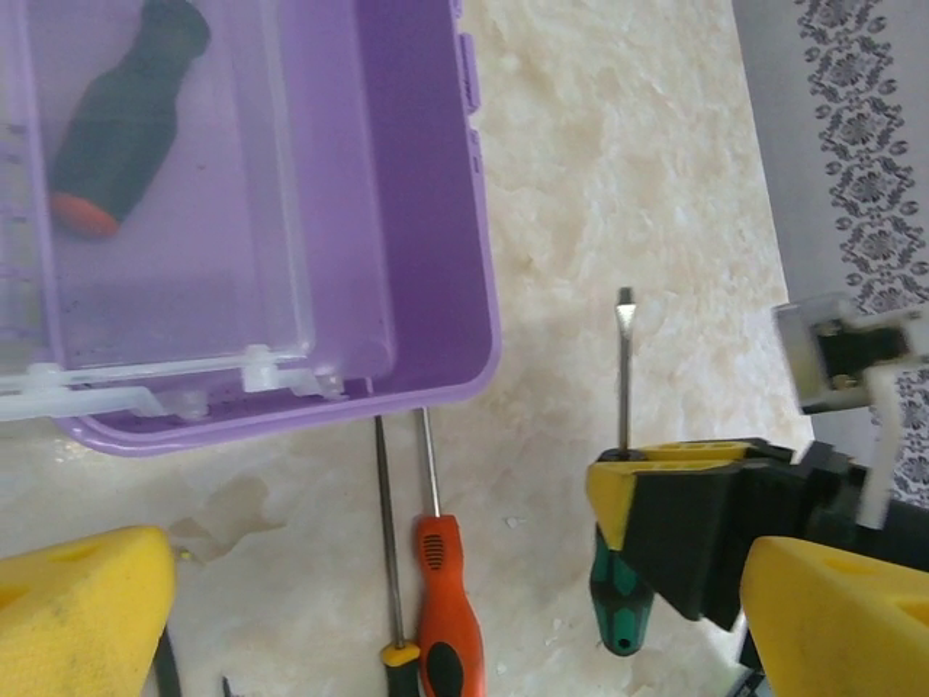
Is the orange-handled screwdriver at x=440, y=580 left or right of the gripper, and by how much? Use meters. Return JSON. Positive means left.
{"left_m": 0.009}
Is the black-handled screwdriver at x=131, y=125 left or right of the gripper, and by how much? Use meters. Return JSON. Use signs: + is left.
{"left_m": 0.128}
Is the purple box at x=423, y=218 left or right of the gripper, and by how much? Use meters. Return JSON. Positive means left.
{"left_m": 0.017}
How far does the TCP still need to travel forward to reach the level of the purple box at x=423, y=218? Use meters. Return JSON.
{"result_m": 0.195}
